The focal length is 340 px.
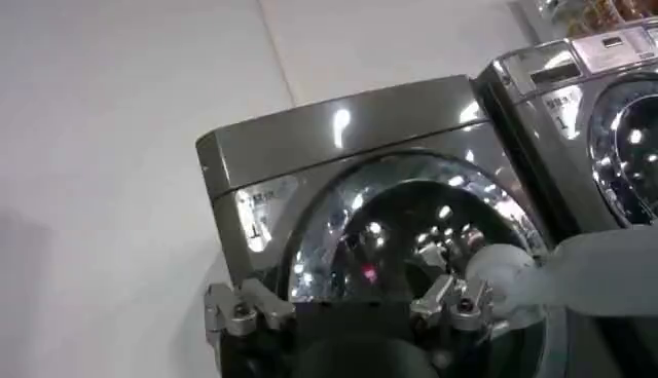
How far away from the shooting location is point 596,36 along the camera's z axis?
964 mm

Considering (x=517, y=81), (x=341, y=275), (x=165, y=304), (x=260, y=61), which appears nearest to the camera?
(x=341, y=275)

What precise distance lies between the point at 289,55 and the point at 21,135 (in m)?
1.460

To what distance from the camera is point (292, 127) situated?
0.719 meters

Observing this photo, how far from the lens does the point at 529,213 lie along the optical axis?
740mm

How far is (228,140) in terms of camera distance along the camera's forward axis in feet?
2.291

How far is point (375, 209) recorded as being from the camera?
676 millimetres

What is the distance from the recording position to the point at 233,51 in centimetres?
204.0

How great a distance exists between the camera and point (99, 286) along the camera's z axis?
57.79 inches

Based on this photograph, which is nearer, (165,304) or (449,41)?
(165,304)

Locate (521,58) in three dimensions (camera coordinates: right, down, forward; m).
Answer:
(0.516, -0.365, 0.907)

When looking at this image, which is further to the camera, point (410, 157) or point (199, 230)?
point (199, 230)

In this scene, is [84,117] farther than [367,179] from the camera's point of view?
Yes

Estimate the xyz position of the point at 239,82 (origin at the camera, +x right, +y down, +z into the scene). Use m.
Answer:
(-0.527, -0.642, 1.962)

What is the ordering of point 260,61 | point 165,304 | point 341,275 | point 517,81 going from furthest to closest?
point 260,61 > point 165,304 > point 517,81 > point 341,275

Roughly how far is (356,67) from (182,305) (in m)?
1.660

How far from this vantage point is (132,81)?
73.41 inches

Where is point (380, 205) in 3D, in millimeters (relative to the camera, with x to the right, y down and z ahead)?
(101, 25, 677)

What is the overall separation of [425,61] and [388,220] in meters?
1.885

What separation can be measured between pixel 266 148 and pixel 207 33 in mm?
1739

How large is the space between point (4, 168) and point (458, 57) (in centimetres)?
264.8

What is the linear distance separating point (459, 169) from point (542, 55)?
1.636 feet

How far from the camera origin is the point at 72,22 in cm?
194.9
